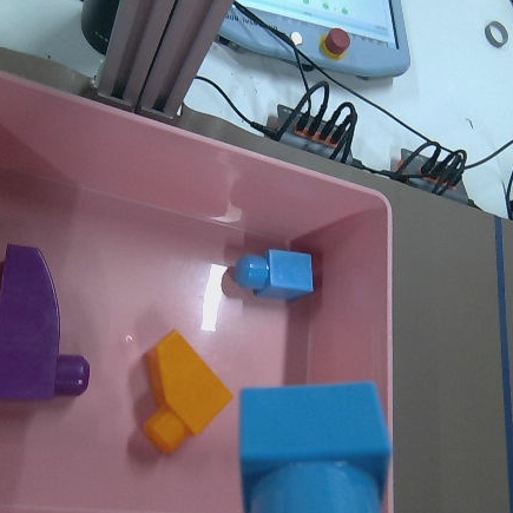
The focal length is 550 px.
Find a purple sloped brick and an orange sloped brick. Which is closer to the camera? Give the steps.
Purple sloped brick: pixel (24, 327), depth: about 34.1 cm
Orange sloped brick: pixel (186, 385), depth: about 37.5 cm
Compare the depths: 34.1 < 37.5
Closer: purple sloped brick
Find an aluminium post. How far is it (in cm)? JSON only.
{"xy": [157, 43], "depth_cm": 36.4}
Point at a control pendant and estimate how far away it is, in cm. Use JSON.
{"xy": [328, 19], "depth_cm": 69.4}
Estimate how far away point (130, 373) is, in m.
0.392
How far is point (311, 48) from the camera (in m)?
0.662
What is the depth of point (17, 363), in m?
0.334
